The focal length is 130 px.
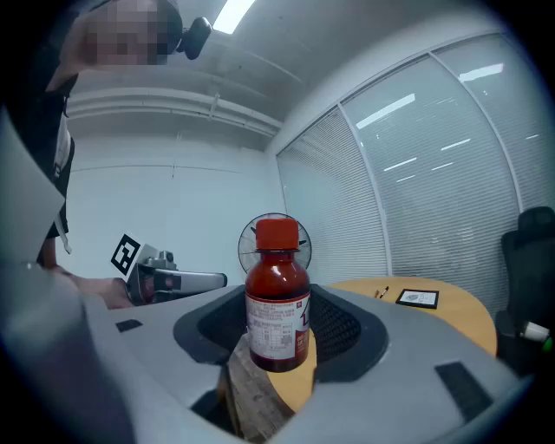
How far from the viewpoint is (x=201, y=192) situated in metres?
1.41

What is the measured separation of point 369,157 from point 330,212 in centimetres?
61.0

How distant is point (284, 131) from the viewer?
65.39 inches

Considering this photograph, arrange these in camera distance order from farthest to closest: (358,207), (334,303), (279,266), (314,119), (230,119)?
(230,119)
(314,119)
(358,207)
(279,266)
(334,303)

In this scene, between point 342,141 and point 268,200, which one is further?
point 268,200

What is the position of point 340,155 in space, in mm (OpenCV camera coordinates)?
(595, -625, 1112)

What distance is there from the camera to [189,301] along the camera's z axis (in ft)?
0.21

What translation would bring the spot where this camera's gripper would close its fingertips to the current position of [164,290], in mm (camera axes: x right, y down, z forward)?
(-156, 46, 33)

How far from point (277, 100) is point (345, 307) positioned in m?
2.65

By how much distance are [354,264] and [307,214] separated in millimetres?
720

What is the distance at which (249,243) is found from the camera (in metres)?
1.35

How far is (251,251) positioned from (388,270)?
49.55 inches

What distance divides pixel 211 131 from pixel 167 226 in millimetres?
1525

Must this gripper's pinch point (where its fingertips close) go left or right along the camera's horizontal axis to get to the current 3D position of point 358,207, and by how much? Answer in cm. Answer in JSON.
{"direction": "right", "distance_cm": 70.1}

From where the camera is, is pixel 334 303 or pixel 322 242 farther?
pixel 322 242

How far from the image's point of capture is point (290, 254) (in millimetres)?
97

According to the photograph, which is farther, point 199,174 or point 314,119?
point 199,174

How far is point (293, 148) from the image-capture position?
157.8 centimetres

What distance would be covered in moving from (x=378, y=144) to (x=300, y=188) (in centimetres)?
92.9

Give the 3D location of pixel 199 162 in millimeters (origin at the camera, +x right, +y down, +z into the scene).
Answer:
(-1022, -754, 1464)

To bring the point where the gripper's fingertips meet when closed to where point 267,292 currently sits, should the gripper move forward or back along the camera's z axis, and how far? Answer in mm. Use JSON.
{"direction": "back", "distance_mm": 22}

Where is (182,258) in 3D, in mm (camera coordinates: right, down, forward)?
(-991, 394, 1157)

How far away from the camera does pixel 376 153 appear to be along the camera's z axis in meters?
0.85

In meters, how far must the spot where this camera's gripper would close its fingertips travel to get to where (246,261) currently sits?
1.30

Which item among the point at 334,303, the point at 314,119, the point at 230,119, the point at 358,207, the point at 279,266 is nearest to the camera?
the point at 334,303

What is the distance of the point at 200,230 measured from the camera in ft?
4.33

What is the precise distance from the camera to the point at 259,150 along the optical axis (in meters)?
2.03
